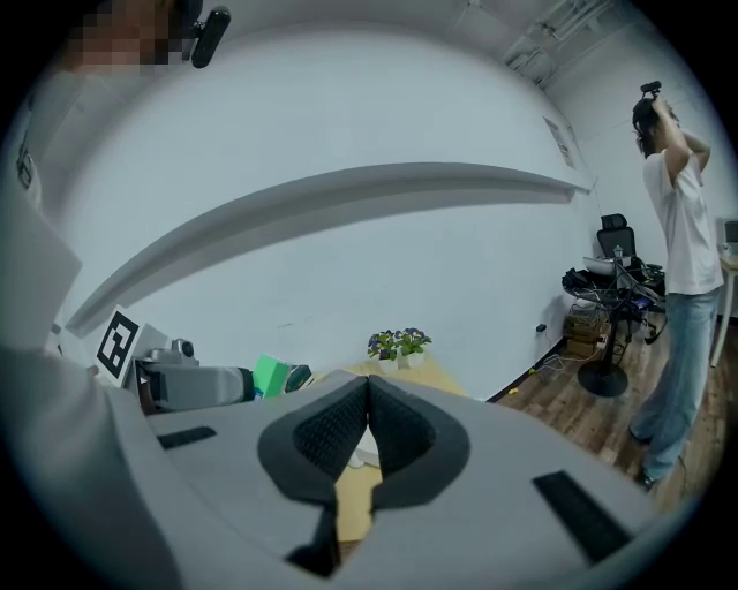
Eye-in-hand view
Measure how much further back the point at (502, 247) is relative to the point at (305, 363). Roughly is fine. About 6 inches further away.
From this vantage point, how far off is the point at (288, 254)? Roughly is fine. It's 26 inches away.
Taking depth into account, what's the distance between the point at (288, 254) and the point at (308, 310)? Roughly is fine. Roughly 10 inches.
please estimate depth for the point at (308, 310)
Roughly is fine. About 28 inches.
